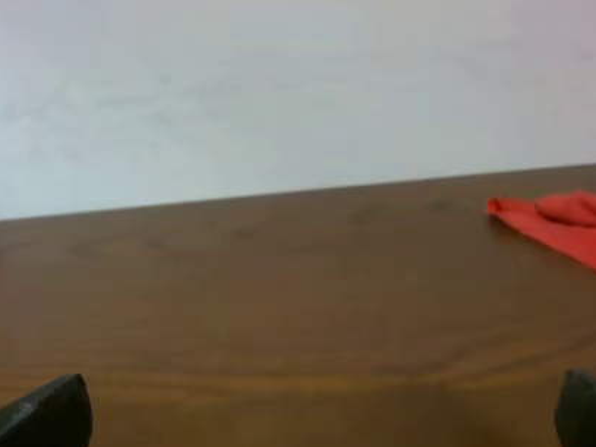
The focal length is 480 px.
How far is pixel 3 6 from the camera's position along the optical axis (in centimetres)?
53.7

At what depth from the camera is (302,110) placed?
0.560m

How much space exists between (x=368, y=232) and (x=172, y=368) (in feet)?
0.792

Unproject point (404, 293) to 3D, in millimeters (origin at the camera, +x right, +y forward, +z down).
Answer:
(91, 401, 60)

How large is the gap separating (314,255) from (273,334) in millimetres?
116

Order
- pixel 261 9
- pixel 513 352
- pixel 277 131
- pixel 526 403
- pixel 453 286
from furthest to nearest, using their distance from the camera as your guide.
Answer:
pixel 277 131
pixel 261 9
pixel 453 286
pixel 513 352
pixel 526 403

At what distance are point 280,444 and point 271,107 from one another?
15.19 inches

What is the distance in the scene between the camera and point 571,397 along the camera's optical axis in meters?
0.087

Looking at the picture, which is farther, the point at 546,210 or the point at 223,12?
the point at 223,12

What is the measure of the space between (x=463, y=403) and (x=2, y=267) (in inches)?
20.09

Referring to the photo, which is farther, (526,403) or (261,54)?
(261,54)

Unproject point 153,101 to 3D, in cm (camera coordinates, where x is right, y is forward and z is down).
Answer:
(-17.0, 57.1, -14.3)

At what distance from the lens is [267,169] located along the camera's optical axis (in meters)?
0.600

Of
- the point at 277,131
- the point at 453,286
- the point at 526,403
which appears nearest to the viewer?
the point at 526,403

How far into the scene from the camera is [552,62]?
513 mm

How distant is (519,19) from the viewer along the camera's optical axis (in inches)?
19.48

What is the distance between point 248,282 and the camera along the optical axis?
0.450 metres

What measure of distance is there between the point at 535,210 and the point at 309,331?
10.37 inches

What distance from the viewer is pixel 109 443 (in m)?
0.308

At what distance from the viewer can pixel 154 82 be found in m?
0.561

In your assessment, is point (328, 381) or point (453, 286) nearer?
point (328, 381)

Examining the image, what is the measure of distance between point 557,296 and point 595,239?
8.5cm

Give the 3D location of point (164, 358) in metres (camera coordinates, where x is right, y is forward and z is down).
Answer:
(-0.104, 0.373, 0.106)
